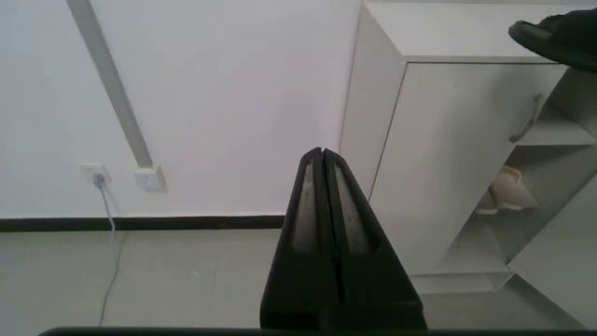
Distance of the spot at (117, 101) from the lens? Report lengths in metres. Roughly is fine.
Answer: About 0.71 metres.
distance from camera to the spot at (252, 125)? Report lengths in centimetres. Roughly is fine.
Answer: Estimated at 78 centimetres.
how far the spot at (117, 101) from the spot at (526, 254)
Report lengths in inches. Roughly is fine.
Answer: Looks like 43 inches.
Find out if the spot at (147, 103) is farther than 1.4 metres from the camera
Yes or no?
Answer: No.
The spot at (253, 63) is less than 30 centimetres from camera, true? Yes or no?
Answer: No.
